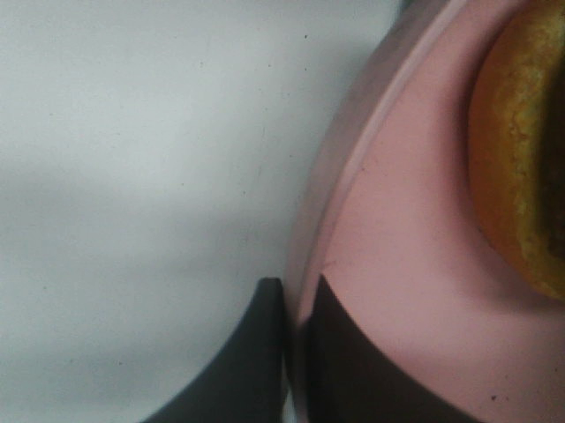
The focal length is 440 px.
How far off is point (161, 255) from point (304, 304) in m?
0.12

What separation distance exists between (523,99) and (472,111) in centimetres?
1.3

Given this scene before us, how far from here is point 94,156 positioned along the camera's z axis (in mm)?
172

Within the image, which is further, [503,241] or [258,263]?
[258,263]

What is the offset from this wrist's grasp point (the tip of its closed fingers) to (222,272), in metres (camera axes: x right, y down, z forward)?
(-0.030, 0.007, 0.097)

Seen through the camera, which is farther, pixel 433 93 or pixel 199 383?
pixel 433 93

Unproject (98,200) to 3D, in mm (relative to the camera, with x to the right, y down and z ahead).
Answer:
(-73, 2, 177)

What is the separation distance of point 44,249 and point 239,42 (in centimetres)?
11.6

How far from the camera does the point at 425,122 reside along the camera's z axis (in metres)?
0.12

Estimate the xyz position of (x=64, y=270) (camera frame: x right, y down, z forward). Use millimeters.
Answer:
(-87, 30, 177)

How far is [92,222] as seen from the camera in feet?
0.58

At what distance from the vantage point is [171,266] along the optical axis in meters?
0.20

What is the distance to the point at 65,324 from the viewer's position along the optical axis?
183 millimetres

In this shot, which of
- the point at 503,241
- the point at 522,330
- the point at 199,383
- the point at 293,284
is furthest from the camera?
the point at 522,330

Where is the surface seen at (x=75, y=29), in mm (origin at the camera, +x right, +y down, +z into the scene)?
(-74, -59, 159)

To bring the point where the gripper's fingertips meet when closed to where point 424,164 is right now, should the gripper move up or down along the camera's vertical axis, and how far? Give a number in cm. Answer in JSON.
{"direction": "up", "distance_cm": 4.0}

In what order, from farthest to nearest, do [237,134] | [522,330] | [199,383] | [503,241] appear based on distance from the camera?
[237,134] → [522,330] → [503,241] → [199,383]

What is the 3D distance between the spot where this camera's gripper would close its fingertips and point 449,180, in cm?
6.1

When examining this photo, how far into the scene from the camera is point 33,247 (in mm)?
168

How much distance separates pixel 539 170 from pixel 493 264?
0.04 meters

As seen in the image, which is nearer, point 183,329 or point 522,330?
point 522,330

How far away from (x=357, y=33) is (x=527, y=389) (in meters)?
0.17

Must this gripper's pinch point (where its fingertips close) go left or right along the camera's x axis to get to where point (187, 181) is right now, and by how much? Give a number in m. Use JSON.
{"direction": "left", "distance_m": 0.042}

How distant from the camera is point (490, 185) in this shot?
0.405ft

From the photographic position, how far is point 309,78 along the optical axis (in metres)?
0.22

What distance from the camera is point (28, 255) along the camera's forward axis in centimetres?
16.8

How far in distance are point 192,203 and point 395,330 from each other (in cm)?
10.6
